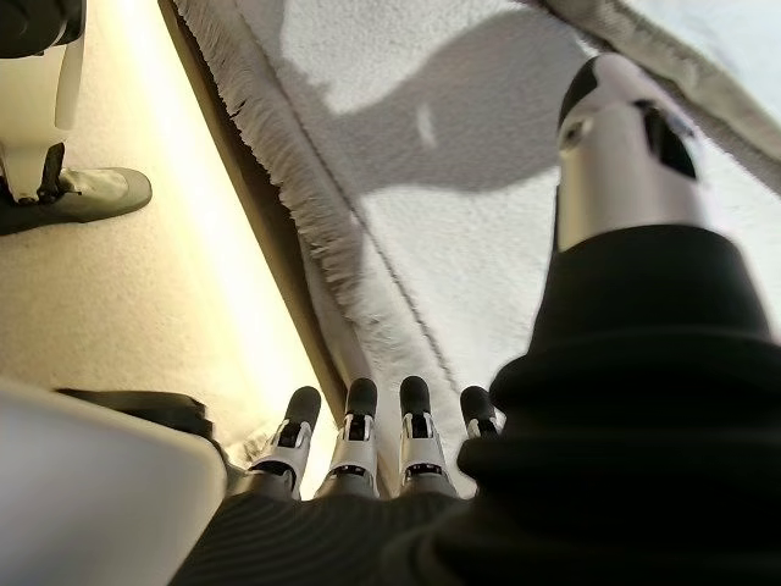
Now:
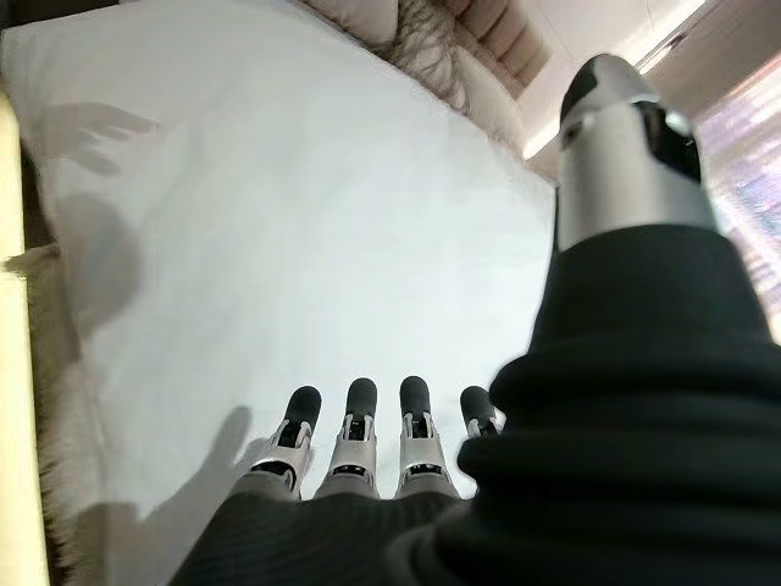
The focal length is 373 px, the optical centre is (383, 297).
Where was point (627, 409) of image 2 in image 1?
on the gripper
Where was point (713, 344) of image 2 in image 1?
on the gripper
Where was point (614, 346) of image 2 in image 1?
on the gripper
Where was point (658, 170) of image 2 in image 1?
on the gripper
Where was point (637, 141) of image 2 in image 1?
on the gripper
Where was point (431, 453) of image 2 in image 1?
on the gripper
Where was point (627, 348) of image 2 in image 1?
on the gripper
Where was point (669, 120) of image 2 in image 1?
on the gripper
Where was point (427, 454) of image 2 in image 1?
on the gripper
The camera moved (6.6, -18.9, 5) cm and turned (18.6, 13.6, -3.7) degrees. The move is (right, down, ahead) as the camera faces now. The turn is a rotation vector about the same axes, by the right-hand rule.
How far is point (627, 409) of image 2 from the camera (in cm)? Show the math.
In image 1: it moves with the camera, so can't triangulate
Estimated depth ≈ 4.8 cm
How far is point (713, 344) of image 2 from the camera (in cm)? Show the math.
In image 1: it moves with the camera, so can't triangulate
Estimated depth ≈ 4.6 cm
